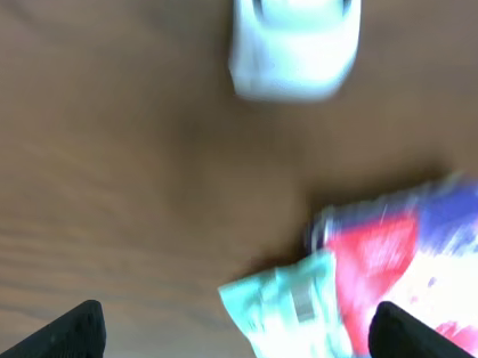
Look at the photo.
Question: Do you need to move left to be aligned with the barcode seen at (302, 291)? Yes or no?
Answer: no

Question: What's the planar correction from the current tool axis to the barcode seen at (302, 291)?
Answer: right 4.3 cm and down 8.6 cm

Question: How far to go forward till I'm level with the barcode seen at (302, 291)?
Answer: 11.0 cm

